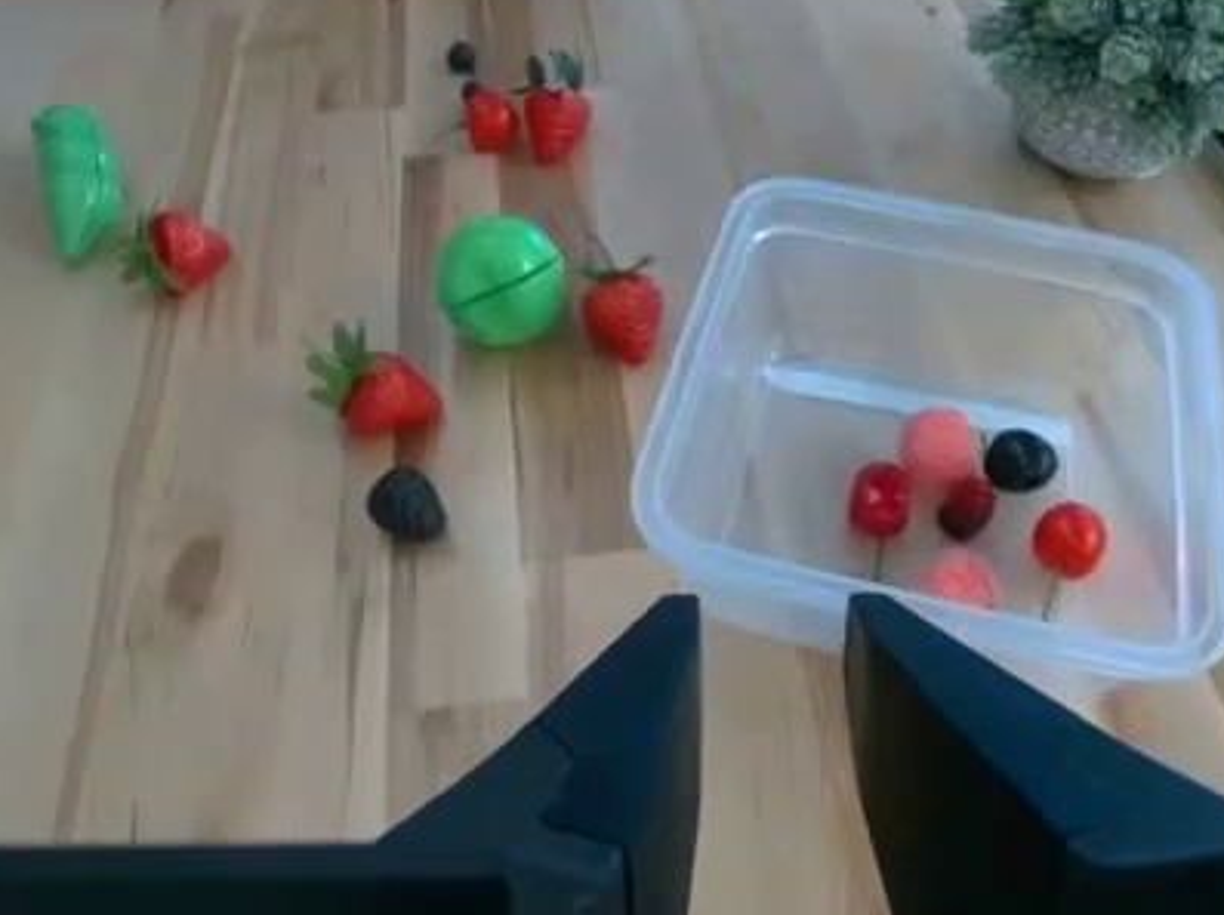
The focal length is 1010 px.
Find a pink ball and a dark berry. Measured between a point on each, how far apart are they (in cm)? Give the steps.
Pink ball: at (935, 442), depth: about 35.9 cm
Dark berry: at (402, 503), depth: about 33.8 cm
Gap across the image: about 18.5 cm
Depth gap = 35.9 - 33.8 = 2.1 cm
Total distance = sqrt(gap across the image^2 + depth gap^2) = sqrt(18.5^2 + 2.1^2) = 18.6 cm
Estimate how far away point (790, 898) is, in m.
0.282
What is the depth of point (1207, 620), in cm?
27.9
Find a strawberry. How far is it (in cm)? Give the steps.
Location: (374, 389)
Edges: (328, 352), (417, 429)
Size in the image = sqrt((417 - 328)^2 + (429 - 352)^2) = 118 px
Actual size: about 4.2 cm
Distance from the camera = focal length * actual size / size in the image = 1010 * 4.2 / 118 = 35.9 cm
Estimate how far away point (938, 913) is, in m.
0.078
